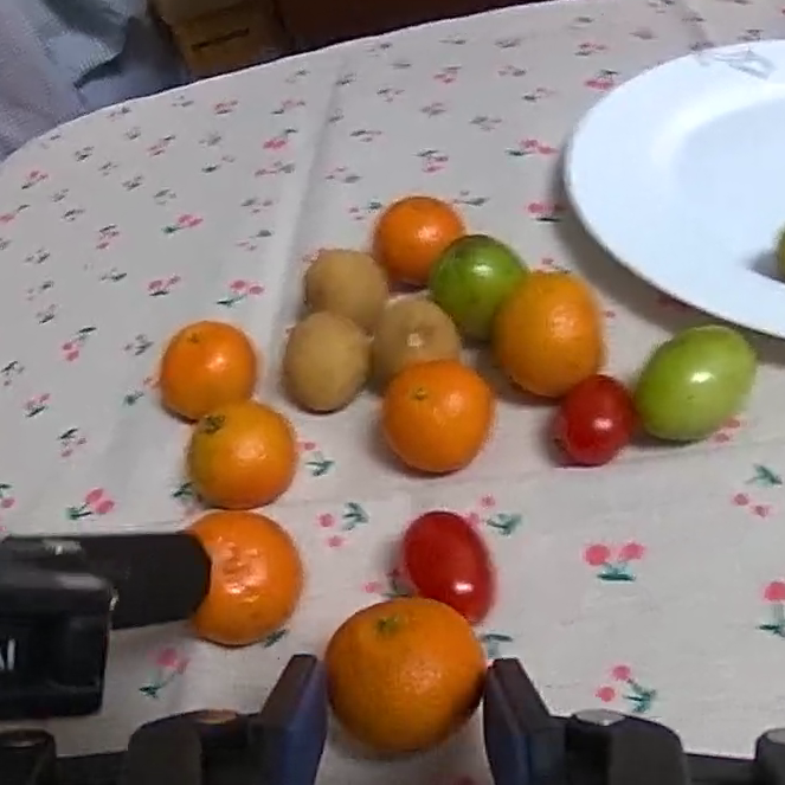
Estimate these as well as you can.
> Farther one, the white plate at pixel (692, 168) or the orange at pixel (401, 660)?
the white plate
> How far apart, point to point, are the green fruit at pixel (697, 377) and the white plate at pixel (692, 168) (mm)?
about 129 millimetres
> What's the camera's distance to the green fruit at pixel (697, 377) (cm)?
about 21.3 centimetres
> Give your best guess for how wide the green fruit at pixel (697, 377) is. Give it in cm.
about 2.5 centimetres
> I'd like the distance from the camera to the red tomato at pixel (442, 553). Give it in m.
about 0.202 metres
